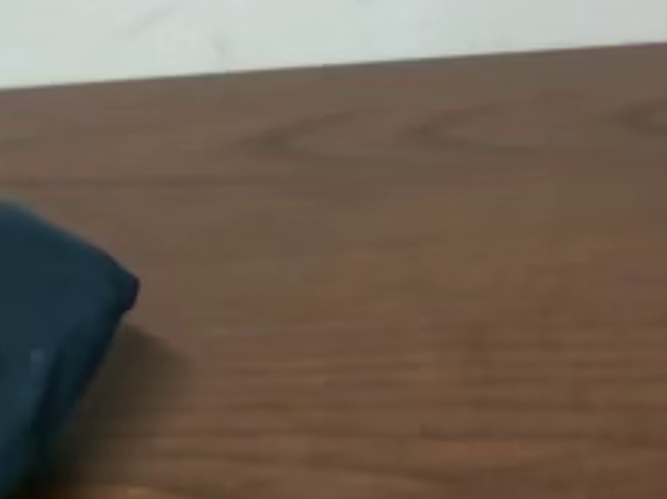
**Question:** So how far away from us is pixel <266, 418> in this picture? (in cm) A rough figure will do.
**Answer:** Looks like 36cm.

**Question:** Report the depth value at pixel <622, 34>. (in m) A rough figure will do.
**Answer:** Maybe 0.60m.

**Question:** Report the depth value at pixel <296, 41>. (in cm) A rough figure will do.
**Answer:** Maybe 60cm.

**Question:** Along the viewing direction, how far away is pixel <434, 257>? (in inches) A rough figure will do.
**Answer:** Maybe 17in.

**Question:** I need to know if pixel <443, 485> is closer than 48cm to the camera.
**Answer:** yep

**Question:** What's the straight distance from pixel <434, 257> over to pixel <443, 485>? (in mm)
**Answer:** I'd say 132mm.

